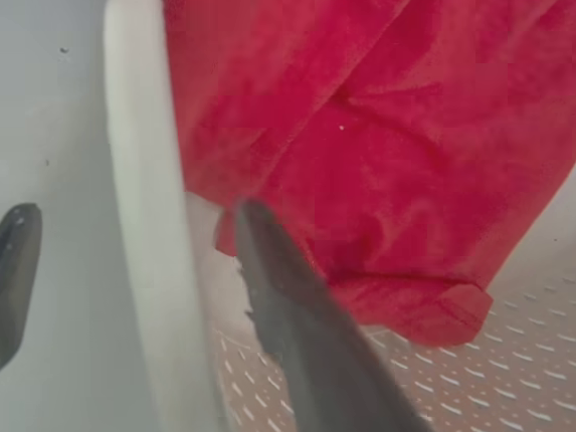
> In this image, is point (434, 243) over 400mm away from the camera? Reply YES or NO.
NO
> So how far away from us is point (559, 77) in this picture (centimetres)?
approximately 23.6cm
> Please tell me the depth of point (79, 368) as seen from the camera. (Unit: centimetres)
approximately 25.6cm
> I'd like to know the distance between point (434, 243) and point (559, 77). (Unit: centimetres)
approximately 8.6cm
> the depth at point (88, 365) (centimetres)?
approximately 25.6cm
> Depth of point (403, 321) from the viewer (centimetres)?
approximately 27.4cm
